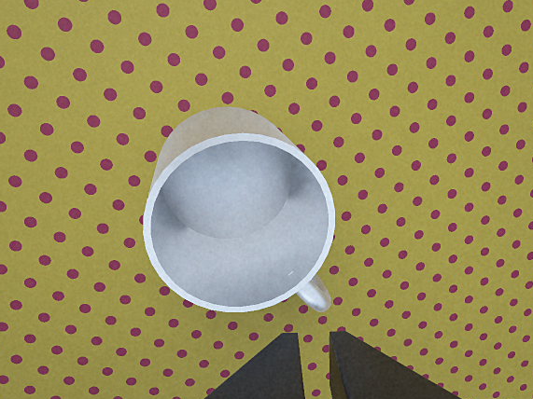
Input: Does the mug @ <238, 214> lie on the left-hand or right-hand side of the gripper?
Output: left
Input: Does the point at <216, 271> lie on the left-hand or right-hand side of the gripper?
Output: left
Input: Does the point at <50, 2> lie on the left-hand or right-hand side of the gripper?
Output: left
